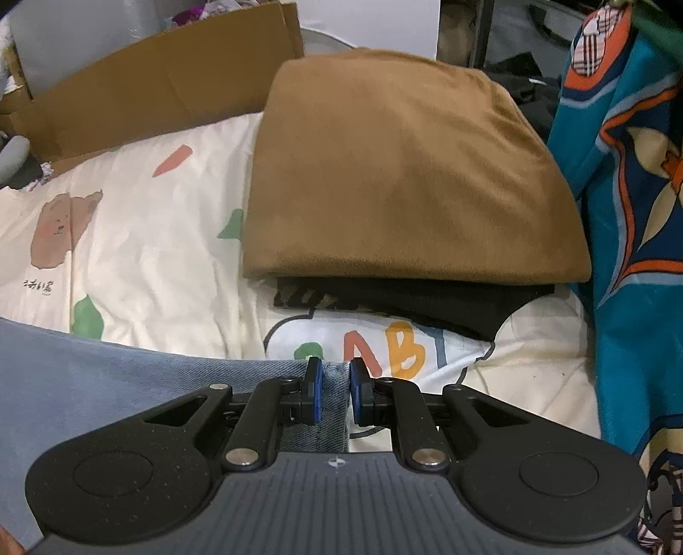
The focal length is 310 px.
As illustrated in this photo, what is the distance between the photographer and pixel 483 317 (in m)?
0.224

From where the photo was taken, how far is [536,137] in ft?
0.790

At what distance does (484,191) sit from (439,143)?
2.15 inches

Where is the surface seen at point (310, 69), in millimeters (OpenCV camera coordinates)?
(-29, -224, 267)

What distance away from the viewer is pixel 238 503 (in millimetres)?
43

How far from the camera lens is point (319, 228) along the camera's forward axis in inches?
8.46

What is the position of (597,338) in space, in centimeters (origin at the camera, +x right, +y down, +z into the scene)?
(20.1, 3.9, 18.3)

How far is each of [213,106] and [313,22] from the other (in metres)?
0.227

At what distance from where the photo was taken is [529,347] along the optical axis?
0.217 meters

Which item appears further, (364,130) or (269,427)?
(364,130)

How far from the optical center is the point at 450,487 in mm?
47

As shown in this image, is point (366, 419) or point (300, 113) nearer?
point (366, 419)

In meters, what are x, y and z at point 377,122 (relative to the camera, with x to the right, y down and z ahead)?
(0.031, -0.135, 0.232)

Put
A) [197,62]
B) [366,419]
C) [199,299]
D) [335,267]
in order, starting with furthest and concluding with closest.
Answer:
[197,62]
[199,299]
[335,267]
[366,419]

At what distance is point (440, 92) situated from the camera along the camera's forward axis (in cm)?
28.1

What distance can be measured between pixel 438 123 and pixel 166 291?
295 mm

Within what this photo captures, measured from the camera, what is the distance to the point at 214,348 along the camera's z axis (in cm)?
23.6

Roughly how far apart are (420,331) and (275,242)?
128mm

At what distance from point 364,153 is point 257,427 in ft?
0.689

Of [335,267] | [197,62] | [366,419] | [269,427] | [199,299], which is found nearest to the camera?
[269,427]

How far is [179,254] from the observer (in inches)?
11.72

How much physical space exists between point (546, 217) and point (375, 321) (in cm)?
16.5

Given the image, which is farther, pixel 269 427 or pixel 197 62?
pixel 197 62
